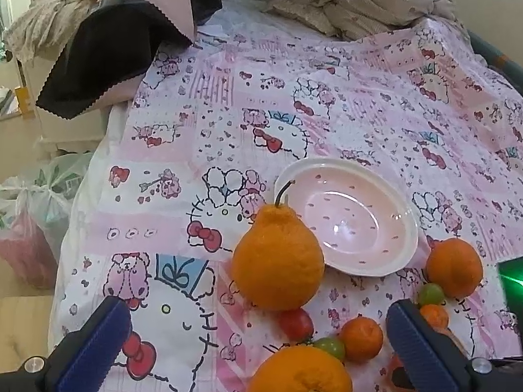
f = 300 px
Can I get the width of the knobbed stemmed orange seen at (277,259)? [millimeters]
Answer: My estimate is 81mm.
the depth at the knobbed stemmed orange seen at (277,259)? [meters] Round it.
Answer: Roughly 0.25m.
